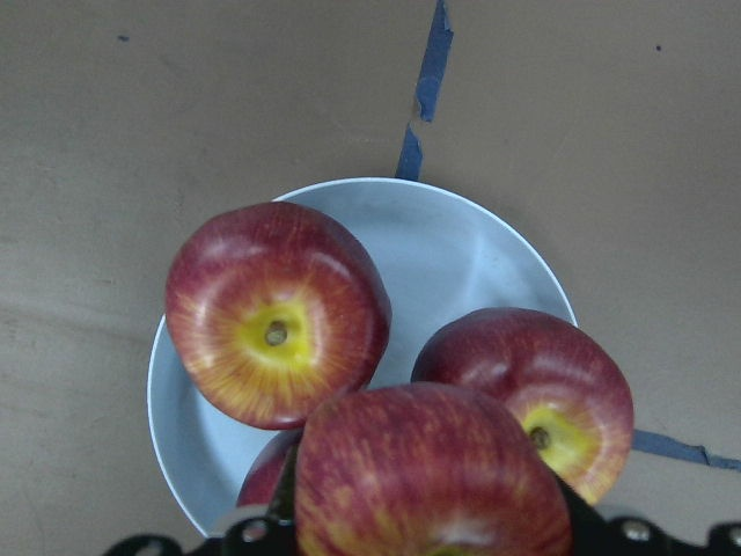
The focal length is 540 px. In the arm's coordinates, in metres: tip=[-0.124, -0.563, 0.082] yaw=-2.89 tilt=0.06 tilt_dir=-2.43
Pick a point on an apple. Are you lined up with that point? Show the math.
Apple: at (428, 469)
Going straight down, the gripper lands at: (390, 393)
Gap right in the picture: about -0.003 m
Gap up in the picture: about 0.025 m, after correcting for the viewing angle (in raw pixels, the point is below the landing spot)
Picture right, in the arm's axes = (cos(yaw), sin(yaw)) = (cos(-2.89), sin(-2.89)) = (-0.969, -0.249)
Picture up, in the arm's axes = (-sin(yaw), cos(yaw)) = (0.249, -0.969)
Move = gap right * picture right + gap up * picture up = -0.003 * (-0.969, -0.249) + 0.025 * (0.249, -0.969) = (0.009, -0.023) m
New position = tip + move = (-0.124, -0.563) + (0.009, -0.023) = (-0.115, -0.586) m
Length of the move = sqrt(0.009^2 + (-0.023)^2) = 0.025 m
Lined up (within 0.02 m)? 0.025 >= 0.02, so no
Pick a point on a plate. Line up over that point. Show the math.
Plate: at (463, 236)
Going straight down, the gripper lands at: (390, 393)
Gap right in the picture: about 0.031 m
Gap up in the picture: about 0.072 m
Picture right, in the arm's axes = (cos(yaw), sin(yaw)) = (cos(-2.89), sin(-2.89)) = (-0.969, -0.249)
Picture up, in the arm's axes = (-sin(yaw), cos(yaw)) = (0.249, -0.969)
Move = gap right * picture right + gap up * picture up = 0.031 * (-0.969, -0.249) + 0.072 * (0.249, -0.969) = (-0.012, -0.077) m
New position = tip + move = (-0.124, -0.563) + (-0.012, -0.077) = (-0.136, -0.640) m
Length of the move = sqrt((-0.012)^2 + (-0.077)^2) = 0.078 m
Lined up to begin with (within 0.02 m)? 0.078 >= 0.02, so no
